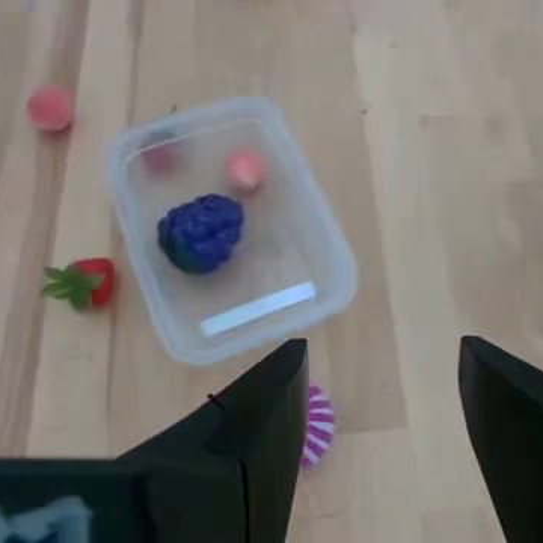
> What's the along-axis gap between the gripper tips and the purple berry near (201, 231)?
0.199 metres
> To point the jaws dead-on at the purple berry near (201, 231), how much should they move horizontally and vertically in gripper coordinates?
left by 0.095 metres, then down by 0.027 metres
